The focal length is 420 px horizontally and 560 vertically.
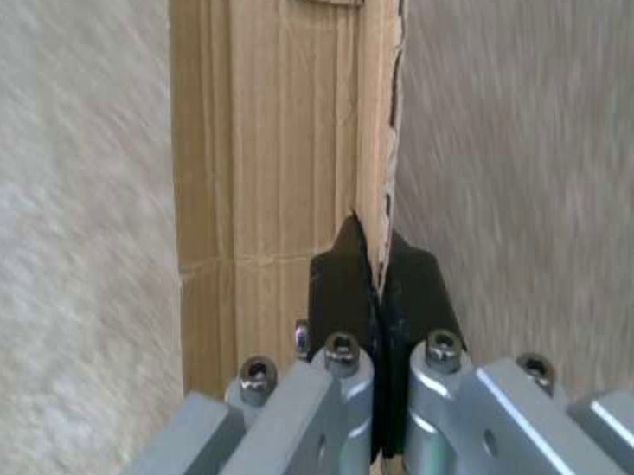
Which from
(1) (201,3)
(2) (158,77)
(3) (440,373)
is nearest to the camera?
(3) (440,373)

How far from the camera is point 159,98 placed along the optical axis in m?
0.23

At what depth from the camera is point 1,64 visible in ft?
0.89

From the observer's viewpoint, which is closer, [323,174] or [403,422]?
[403,422]

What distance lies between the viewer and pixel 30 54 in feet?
0.86

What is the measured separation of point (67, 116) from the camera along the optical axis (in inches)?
9.76

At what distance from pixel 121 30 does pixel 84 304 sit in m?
0.12

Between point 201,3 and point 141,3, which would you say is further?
point 141,3

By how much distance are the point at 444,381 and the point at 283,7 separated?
130 millimetres

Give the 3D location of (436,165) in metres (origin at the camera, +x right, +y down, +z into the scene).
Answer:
(0.050, -0.022, 0.172)

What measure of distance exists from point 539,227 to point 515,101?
1.51 inches

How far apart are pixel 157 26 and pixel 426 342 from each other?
204 mm

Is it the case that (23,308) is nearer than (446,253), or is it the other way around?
(446,253)

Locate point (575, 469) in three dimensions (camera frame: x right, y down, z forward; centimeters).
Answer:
(3.8, 2.6, 5.9)

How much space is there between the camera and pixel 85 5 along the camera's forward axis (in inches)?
9.73

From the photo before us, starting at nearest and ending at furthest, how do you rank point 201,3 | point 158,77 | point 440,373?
point 440,373, point 201,3, point 158,77

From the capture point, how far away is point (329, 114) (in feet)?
0.55

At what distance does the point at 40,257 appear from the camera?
250mm

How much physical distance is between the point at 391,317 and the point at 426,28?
0.374ft

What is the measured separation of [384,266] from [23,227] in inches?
9.58

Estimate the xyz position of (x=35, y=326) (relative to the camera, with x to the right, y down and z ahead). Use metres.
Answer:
(-0.167, 0.040, 0.248)

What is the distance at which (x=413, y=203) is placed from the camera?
17.4 cm

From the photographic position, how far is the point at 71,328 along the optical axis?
0.24m
